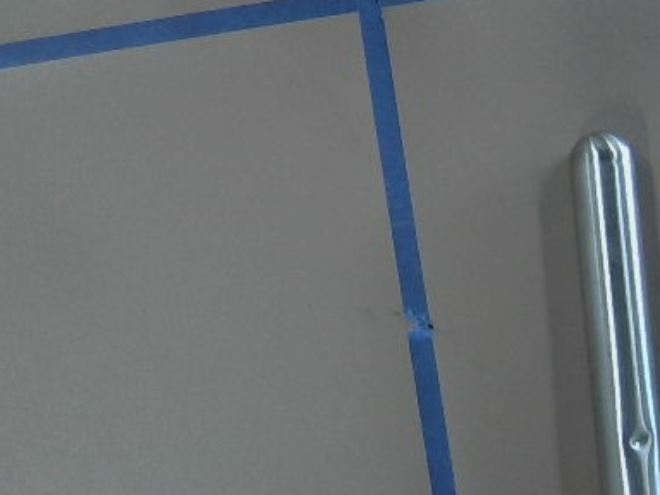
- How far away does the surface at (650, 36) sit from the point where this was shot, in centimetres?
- approx. 31.6 cm
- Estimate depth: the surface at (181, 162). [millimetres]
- approx. 334 mm
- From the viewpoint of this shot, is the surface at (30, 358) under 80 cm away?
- yes
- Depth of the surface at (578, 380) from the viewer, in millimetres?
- approx. 326 mm
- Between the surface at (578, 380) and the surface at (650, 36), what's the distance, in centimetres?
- approx. 14.3 cm
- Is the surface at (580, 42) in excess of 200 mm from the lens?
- yes
